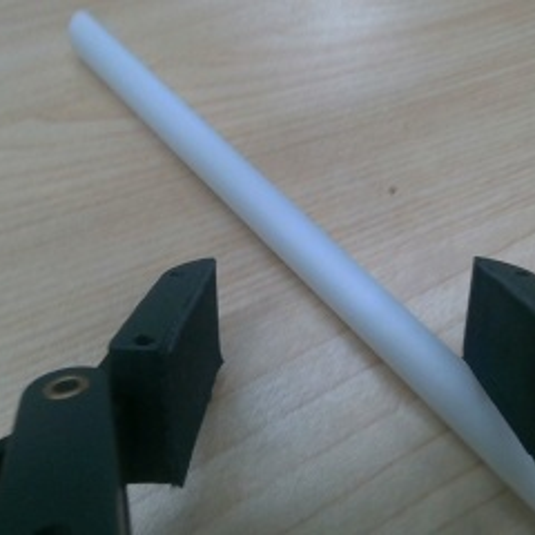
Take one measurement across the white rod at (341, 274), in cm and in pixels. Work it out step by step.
True size ≈ 1.1 cm
Edges: (322, 295), (354, 261)
Size in the image = √((354 − 322)² + (295 − 261)²) = 47 px
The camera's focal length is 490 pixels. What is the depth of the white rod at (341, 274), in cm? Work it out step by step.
Depth = focal length × true size / size in the image = 490 × 1.1 / 47 = 11.5 cm
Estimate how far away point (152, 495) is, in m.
0.100
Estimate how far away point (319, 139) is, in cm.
14.4
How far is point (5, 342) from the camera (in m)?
0.115
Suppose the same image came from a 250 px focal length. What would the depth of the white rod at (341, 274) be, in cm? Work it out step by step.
Depth = focal length × true size / size in the image = 250 × 1.1 / 47 = 5.9 cm
